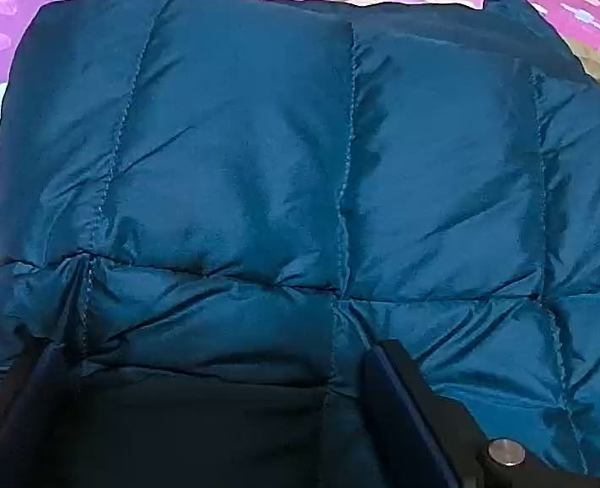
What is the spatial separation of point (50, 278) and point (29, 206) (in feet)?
0.062

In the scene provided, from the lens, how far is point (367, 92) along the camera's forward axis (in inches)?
5.36

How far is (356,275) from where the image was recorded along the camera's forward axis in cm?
11.8

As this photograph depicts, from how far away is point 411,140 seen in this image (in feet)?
0.431

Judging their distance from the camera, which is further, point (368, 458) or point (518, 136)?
point (518, 136)

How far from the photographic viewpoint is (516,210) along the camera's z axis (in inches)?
5.08

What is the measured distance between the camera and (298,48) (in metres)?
0.136

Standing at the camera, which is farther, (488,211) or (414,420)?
(488,211)

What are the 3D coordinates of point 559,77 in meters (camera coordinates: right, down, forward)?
(0.092, -0.055, 0.158)

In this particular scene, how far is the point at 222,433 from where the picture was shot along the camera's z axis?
0.100 meters

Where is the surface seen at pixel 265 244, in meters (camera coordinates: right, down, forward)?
(-0.008, 0.000, 0.114)

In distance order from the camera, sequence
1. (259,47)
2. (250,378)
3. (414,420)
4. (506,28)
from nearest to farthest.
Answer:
(414,420) → (250,378) → (259,47) → (506,28)

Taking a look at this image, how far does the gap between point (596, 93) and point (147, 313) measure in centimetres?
16.0

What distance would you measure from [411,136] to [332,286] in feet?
0.150

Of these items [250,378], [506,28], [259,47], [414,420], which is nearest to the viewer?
[414,420]

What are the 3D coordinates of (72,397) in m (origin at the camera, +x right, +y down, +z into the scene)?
(-0.048, 0.034, 0.100)

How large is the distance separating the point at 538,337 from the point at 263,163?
0.080m

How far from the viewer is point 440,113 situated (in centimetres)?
13.7

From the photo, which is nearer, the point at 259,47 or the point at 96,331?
the point at 96,331

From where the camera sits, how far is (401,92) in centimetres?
13.8

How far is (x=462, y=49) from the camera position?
151mm

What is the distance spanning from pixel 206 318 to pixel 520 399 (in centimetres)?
7.6

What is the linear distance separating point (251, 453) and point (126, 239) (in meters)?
0.052
